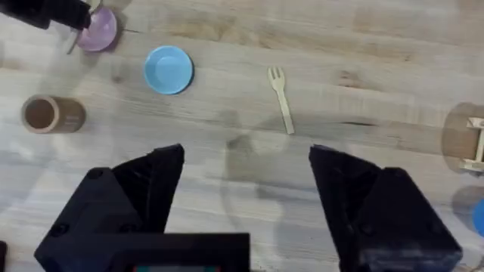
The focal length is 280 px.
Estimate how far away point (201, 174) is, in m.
0.462
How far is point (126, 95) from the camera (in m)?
0.461
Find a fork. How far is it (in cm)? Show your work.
Location: (281, 96)
Opposite edges: (273, 66), (290, 134)
Apparent size = sqrt((290 - 273)^2 + (134 - 66)^2) = 70 px
True size ≈ 11.6 cm
Depth = focal length * true size / apparent size = 280 * 11.6 / 70 = 46.4 cm
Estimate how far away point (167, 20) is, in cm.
46.0
